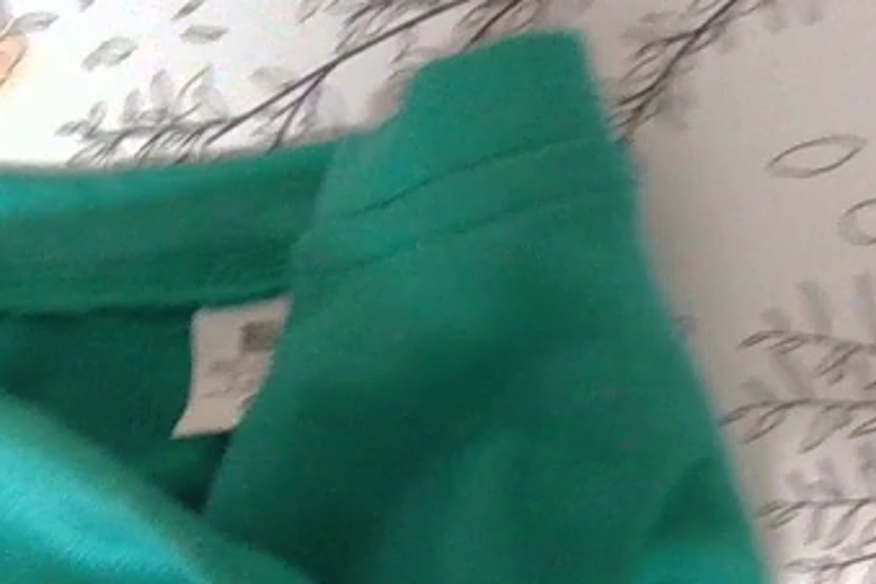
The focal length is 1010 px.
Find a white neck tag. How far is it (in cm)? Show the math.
Position in the image: (231, 365)
Edge pixels: (219, 435), (240, 304)
Apparent size = √((240 − 219)² + (435 − 304)²) = 133 px
Physical size ≈ 1.9 cm
Distance = focal length × physical size / apparent size = 1010 × 1.9 / 133 = 14.4 cm
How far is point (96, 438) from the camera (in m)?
0.14
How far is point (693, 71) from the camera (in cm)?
13.4
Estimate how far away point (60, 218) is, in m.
0.15
